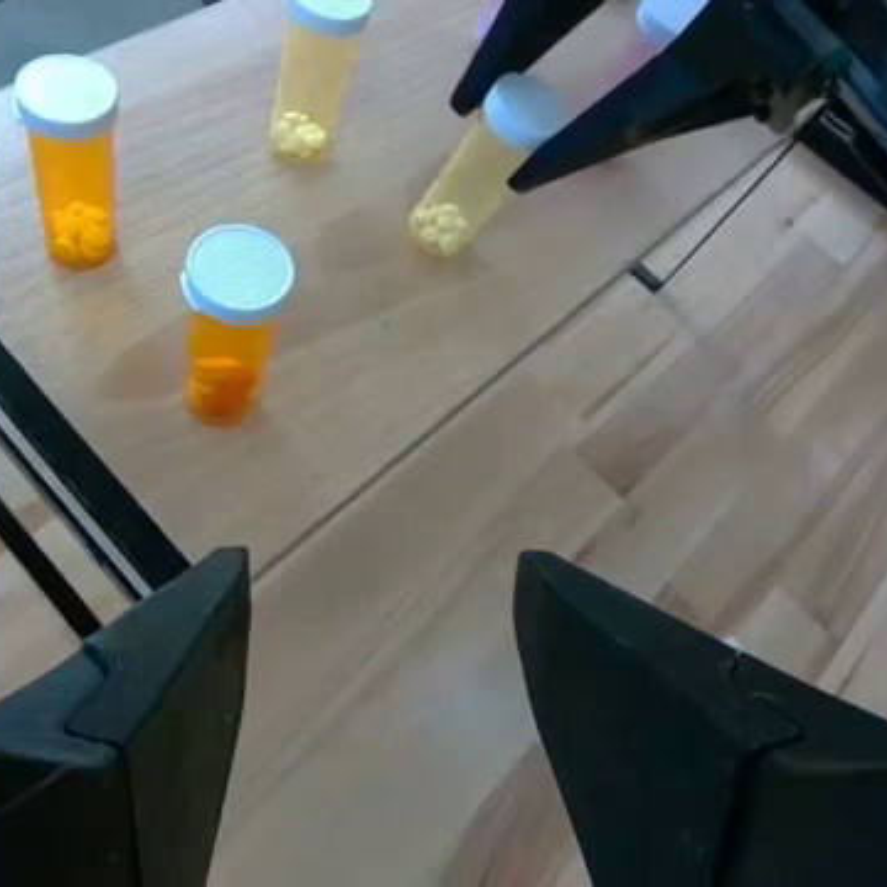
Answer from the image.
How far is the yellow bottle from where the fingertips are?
Around 19.0cm, I'd say.

